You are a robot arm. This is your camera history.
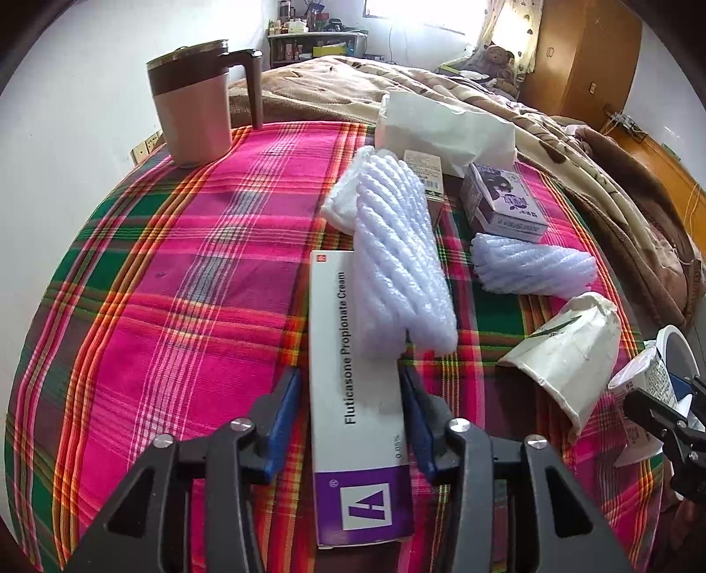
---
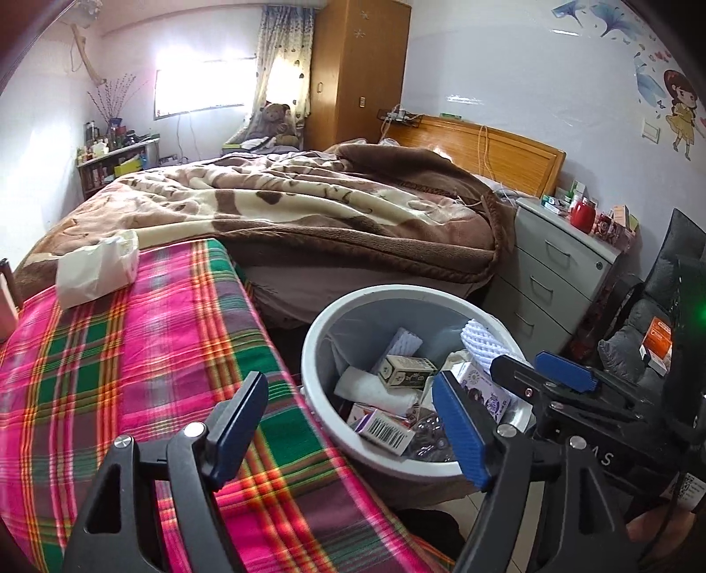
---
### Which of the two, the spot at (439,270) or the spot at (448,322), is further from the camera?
The spot at (439,270)

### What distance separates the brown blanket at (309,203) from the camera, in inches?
26.1 in

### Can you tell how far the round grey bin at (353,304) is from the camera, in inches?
12.6 in

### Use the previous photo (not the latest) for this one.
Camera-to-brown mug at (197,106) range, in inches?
6.9 in

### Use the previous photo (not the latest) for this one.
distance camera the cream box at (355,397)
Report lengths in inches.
3.8 in

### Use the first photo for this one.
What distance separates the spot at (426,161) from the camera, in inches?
7.3 in

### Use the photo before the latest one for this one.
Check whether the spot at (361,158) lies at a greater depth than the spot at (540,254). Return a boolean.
True

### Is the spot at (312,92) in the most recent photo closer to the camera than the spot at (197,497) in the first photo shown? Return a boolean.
False

